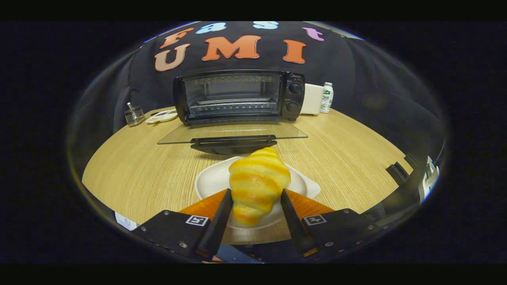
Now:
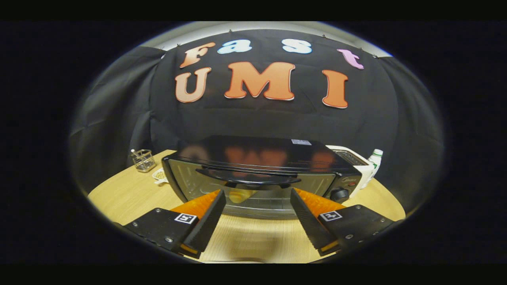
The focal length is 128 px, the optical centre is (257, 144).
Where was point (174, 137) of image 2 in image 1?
[153, 104]
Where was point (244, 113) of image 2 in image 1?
[218, 70]
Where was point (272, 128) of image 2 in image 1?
hidden
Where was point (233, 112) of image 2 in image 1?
[209, 71]
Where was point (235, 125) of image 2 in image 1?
hidden
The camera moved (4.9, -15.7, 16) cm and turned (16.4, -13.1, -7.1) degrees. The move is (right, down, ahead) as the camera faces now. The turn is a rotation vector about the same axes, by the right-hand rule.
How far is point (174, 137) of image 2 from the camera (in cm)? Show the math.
Match in image 1: (153, 104)
Lens distortion: too large to triangulate
Depth ~ 81.0 cm
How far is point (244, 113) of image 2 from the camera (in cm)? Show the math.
Match in image 1: (218, 70)
Lens distortion: too large to triangulate
Depth ~ 68.5 cm
